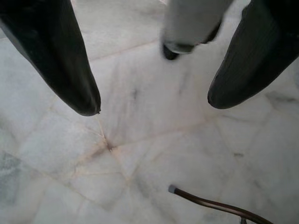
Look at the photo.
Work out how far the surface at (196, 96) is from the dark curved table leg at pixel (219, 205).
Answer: Taking depth into account, the surface at (196, 96) and the dark curved table leg at pixel (219, 205) are 38.3 centimetres apart.
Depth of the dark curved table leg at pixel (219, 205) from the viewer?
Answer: The distance from the camera to the dark curved table leg at pixel (219, 205) is 62.2 centimetres.
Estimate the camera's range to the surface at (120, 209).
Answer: Along the camera's viewing axis, the surface at (120, 209) is 70.2 centimetres out.
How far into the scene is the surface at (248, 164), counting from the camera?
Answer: In camera coordinates, the surface at (248, 164) has a depth of 72.5 centimetres.
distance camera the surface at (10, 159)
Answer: Looking through the camera, the surface at (10, 159) is about 71.0 centimetres away.
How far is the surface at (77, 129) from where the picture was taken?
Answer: The surface at (77, 129) sits 68.3 centimetres from the camera.
